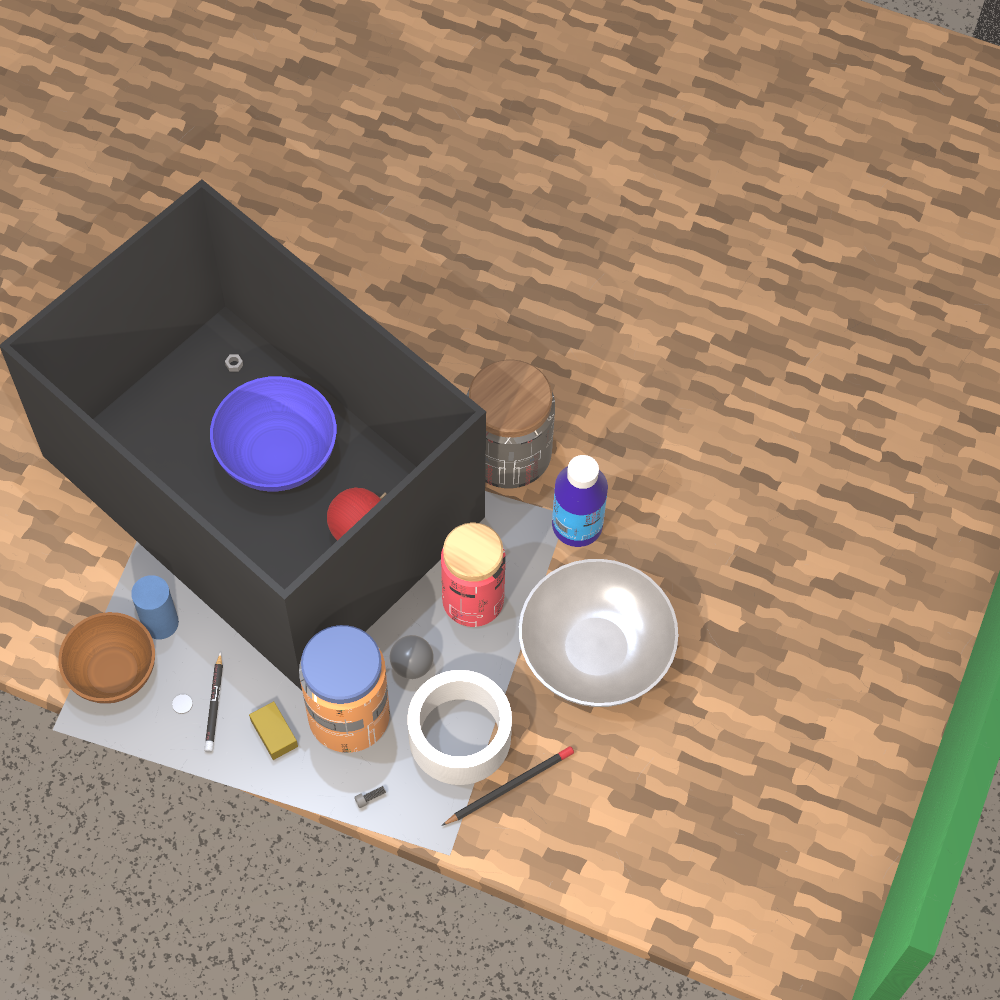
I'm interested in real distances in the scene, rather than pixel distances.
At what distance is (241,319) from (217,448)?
180mm

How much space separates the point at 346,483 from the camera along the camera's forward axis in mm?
2099

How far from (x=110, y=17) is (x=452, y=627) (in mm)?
865

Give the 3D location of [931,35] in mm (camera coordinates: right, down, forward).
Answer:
(500, -538, 2376)

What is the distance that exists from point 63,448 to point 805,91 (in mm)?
937

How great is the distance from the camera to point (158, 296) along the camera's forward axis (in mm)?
2071

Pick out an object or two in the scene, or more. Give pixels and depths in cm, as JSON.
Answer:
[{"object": "bowl", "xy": [107, 657], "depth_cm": 200.8}]

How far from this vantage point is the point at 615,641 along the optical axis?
2.02 meters

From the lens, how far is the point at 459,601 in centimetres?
197.8

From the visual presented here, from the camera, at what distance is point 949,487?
2110 mm

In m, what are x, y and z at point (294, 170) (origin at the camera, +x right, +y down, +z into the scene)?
(-0.228, -0.366, 2.279)

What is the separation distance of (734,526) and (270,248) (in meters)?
0.54

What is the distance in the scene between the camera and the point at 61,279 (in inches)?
87.02

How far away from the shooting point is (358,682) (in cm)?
185.5

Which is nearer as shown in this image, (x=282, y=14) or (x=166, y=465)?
(x=166, y=465)

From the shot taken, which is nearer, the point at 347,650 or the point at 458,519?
the point at 347,650

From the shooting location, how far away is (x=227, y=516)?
2081 millimetres

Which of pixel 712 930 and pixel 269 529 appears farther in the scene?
pixel 269 529
